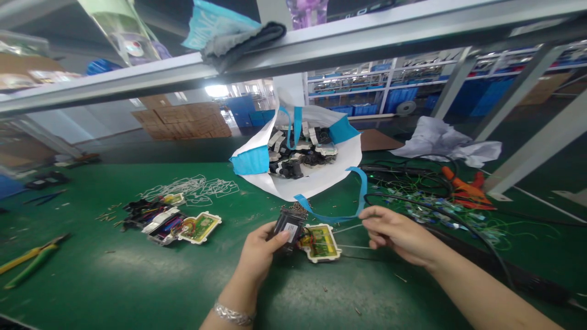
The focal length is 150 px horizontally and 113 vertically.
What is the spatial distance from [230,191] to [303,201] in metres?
0.308

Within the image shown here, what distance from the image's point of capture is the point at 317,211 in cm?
39.8

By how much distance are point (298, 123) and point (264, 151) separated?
0.170 metres

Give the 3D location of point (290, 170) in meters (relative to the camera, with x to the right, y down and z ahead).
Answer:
(0.014, 0.024, 0.545)

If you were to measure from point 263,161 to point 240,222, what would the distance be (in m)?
0.233

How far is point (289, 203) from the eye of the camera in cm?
44.1

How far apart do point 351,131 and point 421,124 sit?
13.26 inches

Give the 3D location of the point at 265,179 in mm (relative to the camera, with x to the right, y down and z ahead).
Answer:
(-53, 46, 364)

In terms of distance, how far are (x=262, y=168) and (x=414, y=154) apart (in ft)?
2.228

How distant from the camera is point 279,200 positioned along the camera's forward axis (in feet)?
1.496

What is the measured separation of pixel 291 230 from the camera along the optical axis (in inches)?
9.75

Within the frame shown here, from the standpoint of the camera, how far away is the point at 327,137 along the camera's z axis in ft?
1.785

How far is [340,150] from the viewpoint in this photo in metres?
0.558

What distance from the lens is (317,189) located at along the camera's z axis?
0.396 m

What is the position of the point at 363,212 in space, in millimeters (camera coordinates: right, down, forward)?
(138, 114, 262)

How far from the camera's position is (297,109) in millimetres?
424

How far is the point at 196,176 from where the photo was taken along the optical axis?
0.680 meters
